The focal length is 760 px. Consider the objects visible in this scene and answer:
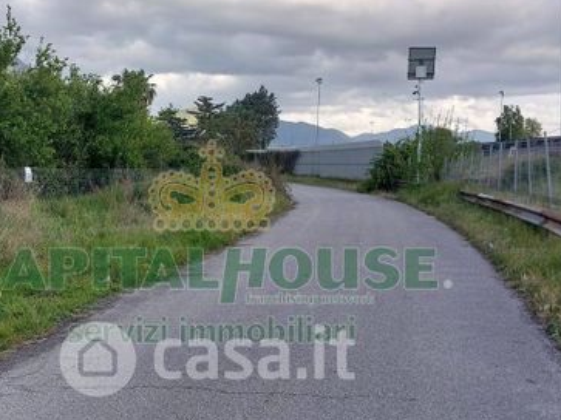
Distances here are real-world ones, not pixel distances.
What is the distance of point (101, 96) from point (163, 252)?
46.3ft

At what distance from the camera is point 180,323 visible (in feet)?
24.0

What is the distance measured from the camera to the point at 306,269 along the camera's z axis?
10867 millimetres

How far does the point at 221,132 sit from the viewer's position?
55805 mm

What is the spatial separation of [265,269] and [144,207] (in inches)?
294

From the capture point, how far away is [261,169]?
1153 inches

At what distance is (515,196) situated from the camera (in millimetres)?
18773

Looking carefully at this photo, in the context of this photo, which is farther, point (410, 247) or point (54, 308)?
point (410, 247)

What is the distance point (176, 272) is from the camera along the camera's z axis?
10.7 meters

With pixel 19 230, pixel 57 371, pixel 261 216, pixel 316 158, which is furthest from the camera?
pixel 316 158

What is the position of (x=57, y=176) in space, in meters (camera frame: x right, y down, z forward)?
(-5.27, -0.79, 17.67)

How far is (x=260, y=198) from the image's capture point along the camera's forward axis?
23109 millimetres

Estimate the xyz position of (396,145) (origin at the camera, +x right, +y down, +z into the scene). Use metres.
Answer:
(5.90, -3.29, 39.77)

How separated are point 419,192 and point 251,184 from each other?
9.32 m

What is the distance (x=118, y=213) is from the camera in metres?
15.7

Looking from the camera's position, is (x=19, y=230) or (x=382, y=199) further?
(x=382, y=199)

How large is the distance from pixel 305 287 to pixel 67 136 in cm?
1650

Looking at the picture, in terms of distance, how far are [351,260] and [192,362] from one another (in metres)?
6.13

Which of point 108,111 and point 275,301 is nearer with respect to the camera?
point 275,301

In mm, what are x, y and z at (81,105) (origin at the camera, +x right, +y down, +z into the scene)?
(-6530, -3426, 24485)

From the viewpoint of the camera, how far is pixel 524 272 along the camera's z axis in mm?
10247

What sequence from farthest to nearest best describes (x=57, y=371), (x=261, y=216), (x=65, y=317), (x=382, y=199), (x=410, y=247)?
(x=382, y=199) → (x=261, y=216) → (x=410, y=247) → (x=65, y=317) → (x=57, y=371)

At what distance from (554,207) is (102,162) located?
602 inches
